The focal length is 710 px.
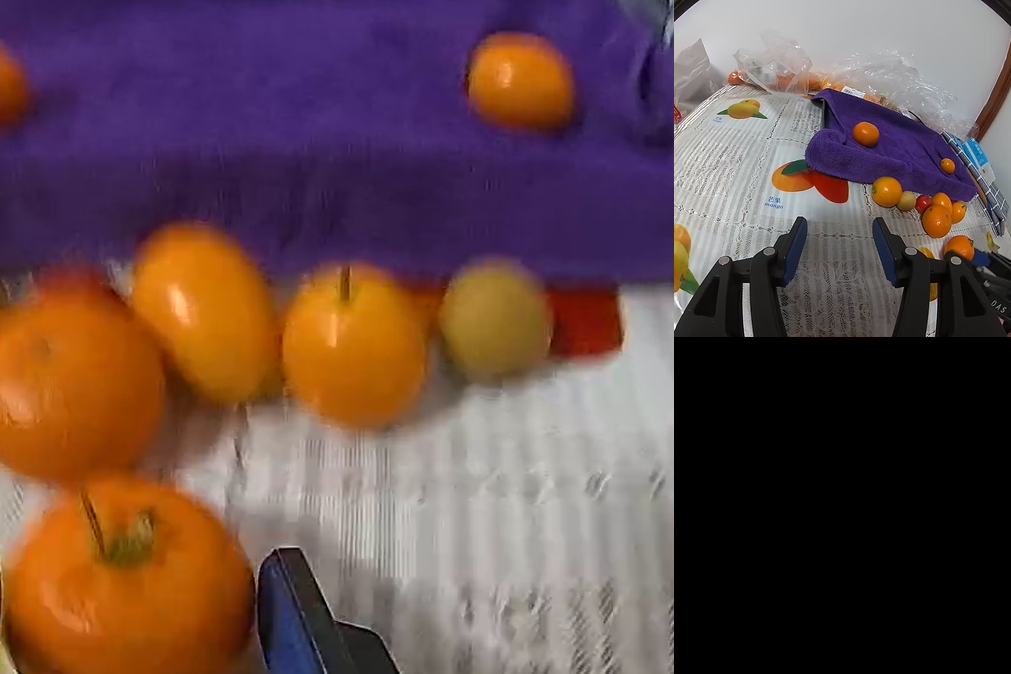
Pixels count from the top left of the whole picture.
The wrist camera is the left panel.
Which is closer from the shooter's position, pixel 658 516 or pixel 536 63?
pixel 658 516

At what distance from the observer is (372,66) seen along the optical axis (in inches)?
10.72

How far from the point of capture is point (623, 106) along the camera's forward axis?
0.22 meters

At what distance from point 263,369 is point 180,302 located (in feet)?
0.07

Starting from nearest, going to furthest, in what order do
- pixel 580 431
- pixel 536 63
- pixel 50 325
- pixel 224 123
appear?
pixel 50 325 < pixel 580 431 < pixel 536 63 < pixel 224 123

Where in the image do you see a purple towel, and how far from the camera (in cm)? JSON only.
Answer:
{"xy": [232, 143], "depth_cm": 17.0}

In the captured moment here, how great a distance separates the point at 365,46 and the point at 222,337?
0.19 metres

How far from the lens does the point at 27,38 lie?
309 mm

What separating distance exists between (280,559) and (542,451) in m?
0.07

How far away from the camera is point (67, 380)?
0.13 m

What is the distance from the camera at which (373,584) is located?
132 mm

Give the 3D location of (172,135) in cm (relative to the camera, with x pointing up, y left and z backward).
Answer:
(7.1, 5.5, -23.7)

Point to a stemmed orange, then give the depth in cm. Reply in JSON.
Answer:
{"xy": [128, 615], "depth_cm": 9.1}

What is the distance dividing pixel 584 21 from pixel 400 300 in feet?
0.65

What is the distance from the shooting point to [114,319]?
0.14 meters

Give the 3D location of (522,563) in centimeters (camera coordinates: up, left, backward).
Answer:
(-4.4, -4.0, -13.6)

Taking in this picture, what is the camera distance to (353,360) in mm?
142

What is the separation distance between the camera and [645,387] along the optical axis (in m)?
0.17

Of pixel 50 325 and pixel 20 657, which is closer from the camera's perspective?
pixel 20 657
